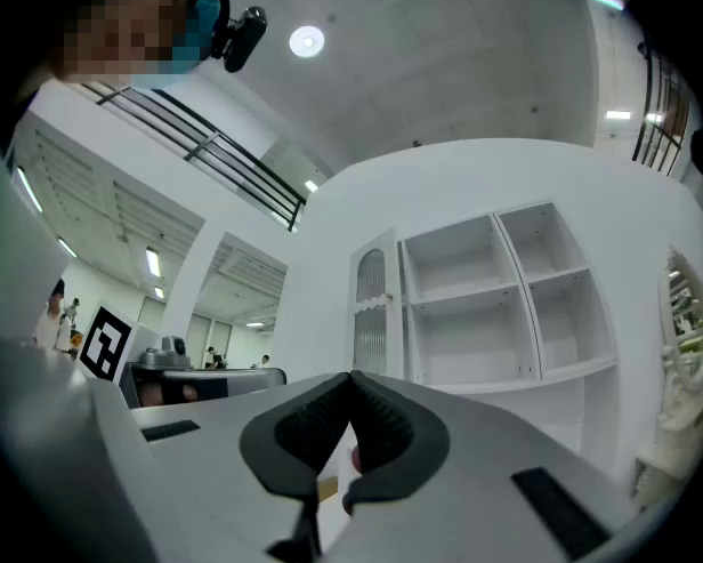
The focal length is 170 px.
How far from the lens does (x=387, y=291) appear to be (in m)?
0.677

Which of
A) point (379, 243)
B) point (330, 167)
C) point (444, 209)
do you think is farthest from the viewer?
point (330, 167)

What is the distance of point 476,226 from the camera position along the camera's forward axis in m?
0.660

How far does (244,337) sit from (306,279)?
6.080 meters

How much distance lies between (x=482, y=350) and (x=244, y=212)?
2230mm

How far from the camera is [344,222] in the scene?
1664 millimetres

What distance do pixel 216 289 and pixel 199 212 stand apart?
7.972 feet

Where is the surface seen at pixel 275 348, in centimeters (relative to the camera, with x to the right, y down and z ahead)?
(-72.8, 64.8, 151.0)

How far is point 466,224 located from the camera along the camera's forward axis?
0.661 m

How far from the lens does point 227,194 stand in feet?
4.816

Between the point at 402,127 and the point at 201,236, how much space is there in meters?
4.386

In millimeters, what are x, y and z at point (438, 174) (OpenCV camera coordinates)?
(720, -885, 1204)

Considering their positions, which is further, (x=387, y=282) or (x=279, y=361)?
(x=279, y=361)

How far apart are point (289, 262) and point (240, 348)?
5.787 m

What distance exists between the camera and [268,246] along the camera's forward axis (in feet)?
5.884

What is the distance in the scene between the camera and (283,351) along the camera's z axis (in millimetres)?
1418

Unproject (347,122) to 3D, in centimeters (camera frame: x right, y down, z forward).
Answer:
(-7.8, -358.2, 308.6)

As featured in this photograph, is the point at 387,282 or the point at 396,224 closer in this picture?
the point at 387,282

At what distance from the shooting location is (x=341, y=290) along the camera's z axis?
4.185 feet

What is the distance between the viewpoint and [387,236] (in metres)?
0.822

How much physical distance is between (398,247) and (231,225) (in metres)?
1.630

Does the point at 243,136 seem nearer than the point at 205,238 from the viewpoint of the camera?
No

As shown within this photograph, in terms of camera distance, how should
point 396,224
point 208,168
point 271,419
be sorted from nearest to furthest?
1. point 271,419
2. point 396,224
3. point 208,168
